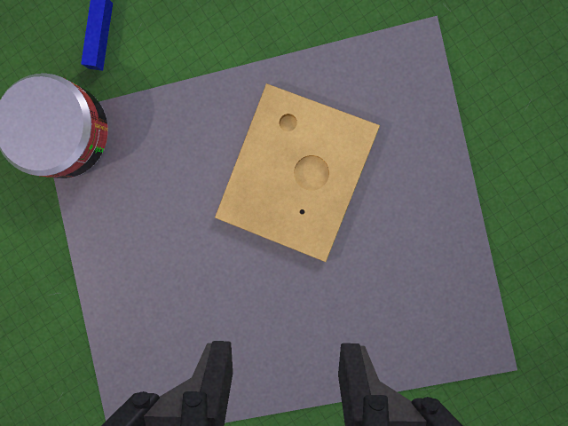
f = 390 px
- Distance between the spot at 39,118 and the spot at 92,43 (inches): 3.2
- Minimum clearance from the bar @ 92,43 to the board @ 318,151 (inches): 5.8
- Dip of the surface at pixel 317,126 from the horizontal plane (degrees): 0
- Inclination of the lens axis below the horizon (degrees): 85
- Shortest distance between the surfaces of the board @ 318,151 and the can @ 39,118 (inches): 4.6
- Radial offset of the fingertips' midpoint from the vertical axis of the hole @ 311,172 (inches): 3.3
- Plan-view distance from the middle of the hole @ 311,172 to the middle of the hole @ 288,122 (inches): 1.9
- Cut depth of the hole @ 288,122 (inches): 0.3
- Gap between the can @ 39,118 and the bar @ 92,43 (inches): 0.7
